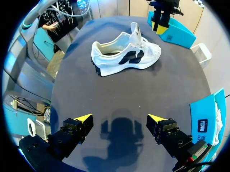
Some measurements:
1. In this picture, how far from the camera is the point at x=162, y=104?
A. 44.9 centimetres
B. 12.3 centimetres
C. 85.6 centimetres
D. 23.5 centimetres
D. 23.5 centimetres
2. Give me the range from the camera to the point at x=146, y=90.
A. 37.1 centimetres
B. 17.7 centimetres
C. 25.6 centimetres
C. 25.6 centimetres
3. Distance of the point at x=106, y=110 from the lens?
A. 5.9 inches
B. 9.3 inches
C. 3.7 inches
B. 9.3 inches
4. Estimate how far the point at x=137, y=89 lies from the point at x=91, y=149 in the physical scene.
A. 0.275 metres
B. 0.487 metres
A. 0.275 metres
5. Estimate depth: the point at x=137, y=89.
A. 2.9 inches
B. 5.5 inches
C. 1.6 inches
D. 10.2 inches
D. 10.2 inches
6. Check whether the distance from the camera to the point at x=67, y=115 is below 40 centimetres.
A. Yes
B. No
A. Yes
